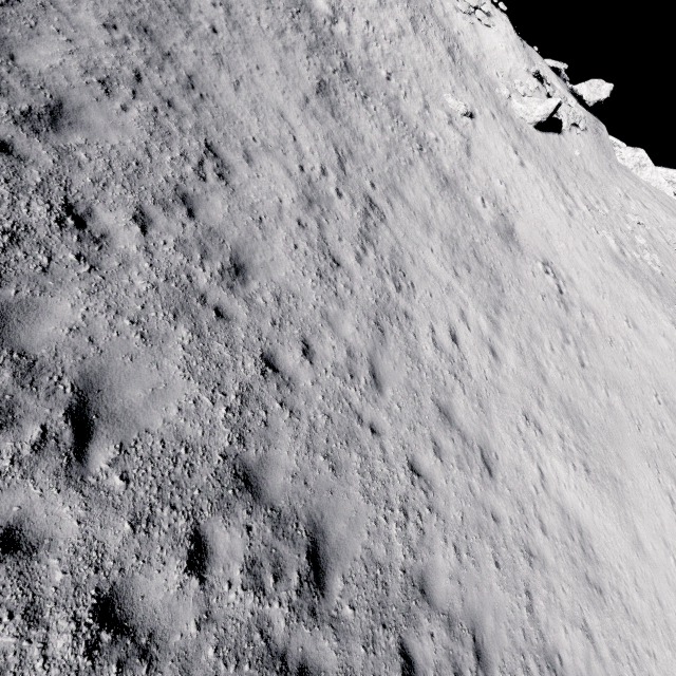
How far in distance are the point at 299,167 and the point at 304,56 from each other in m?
7.30

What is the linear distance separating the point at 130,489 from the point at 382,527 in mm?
4536

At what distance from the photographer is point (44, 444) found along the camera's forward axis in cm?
415

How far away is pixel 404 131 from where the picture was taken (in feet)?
54.4

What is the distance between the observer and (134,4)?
9.15 metres

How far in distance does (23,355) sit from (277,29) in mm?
15783

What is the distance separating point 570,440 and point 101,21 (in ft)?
59.7

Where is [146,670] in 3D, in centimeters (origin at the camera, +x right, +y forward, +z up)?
(-216, 381, -374)

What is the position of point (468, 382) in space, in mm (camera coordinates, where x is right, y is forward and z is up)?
(4052, 10500, -1395)

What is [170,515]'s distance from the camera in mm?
4605

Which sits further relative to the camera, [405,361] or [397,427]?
[405,361]

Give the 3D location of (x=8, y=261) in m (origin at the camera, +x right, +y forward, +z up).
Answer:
(-4.65, 4.78, 1.08)

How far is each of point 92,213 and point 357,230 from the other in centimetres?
721

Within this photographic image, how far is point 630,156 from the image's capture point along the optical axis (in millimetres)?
39406

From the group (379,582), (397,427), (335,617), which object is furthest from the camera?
(397,427)

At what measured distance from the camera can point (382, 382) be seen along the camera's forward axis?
842cm

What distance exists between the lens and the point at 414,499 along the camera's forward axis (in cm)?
736

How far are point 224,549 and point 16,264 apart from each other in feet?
16.5

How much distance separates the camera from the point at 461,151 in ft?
62.1

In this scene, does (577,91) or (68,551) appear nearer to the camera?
(68,551)

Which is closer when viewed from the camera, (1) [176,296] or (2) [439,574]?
(1) [176,296]

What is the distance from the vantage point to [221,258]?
716 centimetres

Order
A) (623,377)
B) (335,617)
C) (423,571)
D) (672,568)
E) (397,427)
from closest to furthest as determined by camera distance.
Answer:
(335,617)
(423,571)
(397,427)
(672,568)
(623,377)
